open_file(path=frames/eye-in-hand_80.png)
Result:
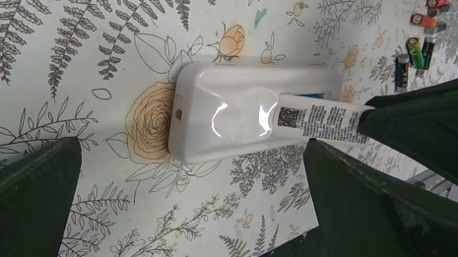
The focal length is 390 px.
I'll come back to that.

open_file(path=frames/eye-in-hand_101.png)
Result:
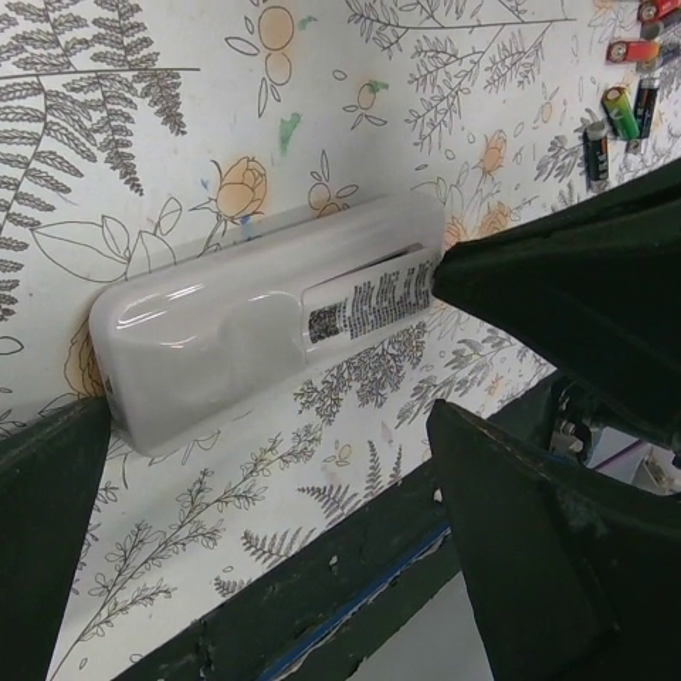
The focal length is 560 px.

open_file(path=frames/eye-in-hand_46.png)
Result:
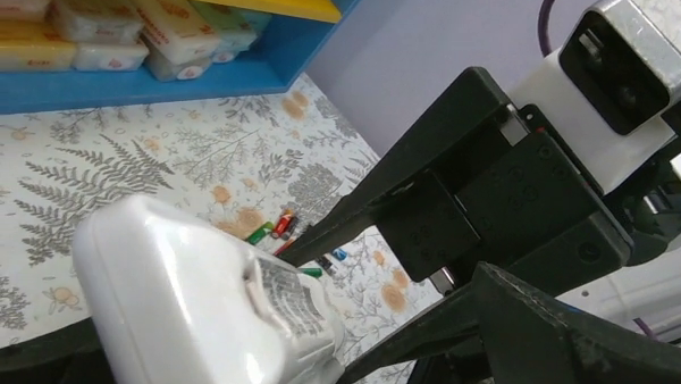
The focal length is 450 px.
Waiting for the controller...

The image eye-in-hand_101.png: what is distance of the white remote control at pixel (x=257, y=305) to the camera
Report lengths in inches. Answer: 5.9 in
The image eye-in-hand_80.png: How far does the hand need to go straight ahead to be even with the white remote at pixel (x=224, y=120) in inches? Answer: 1.0 in
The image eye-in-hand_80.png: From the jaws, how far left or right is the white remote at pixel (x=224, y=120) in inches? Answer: 0.6 in to the right
